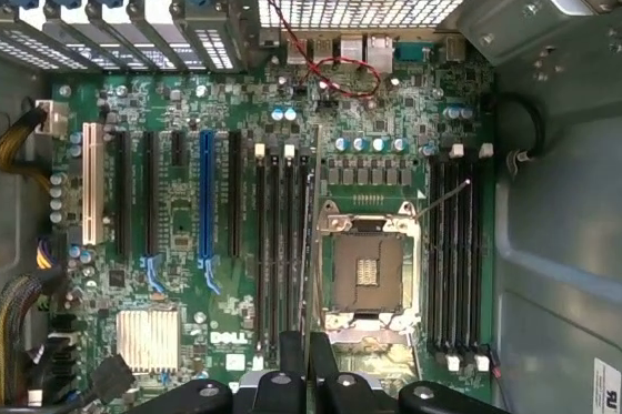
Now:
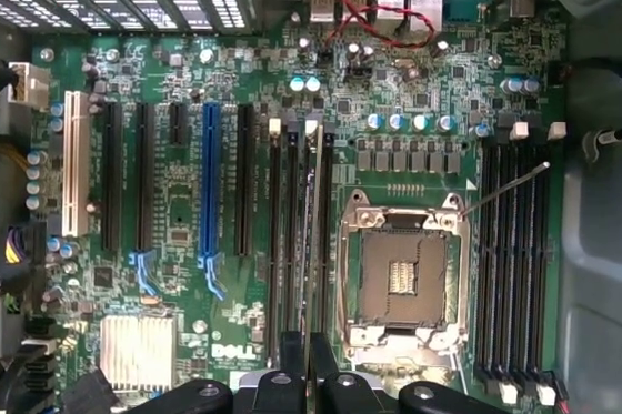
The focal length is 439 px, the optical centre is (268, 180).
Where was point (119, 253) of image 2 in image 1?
[130, 258]
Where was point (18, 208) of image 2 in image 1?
[42, 221]
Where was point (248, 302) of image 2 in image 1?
[240, 296]
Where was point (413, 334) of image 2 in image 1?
[377, 318]
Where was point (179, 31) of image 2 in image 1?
[177, 70]
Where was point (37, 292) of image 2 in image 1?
[61, 292]
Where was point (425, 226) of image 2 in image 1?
[385, 229]
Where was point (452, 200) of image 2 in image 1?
[406, 207]
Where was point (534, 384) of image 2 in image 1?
[473, 354]
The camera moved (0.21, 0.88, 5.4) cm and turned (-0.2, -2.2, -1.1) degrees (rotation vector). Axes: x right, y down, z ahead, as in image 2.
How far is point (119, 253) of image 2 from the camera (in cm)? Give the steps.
In image 1: (130, 258)
Lens distortion: small
Without the rotation = (130, 258) rotated by (0.2, 2.2, 1.1) degrees = (147, 253)
Shift in x = 147 - 119 = 28 px
Pixels from centre = 147 - 268 = -121 px
Depth = (focal length * move right - pixels from centre * move ahead) / shift = (439 * 0.21 - (-121) * 5.4) / 28 = (92.19 - (-653.4)) / 28 = 745.59 / 28 = 26.6 cm
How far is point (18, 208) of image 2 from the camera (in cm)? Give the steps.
In image 1: (42, 221)
Lens distortion: small
Without the rotation = (42, 221) rotated by (0.2, 2.2, 1.1) degrees = (62, 215)
Shift in x = 62 - 18 = 44 px
Pixels from centre = 62 - 268 = -206 px
Depth = (focal length * move right - pixels from centre * move ahead) / shift = (439 * 0.21 - (-206) * 5.4) / 44 = (92.19 - (-1112.4)) / 44 = 1204.59 / 44 = 27.4 cm
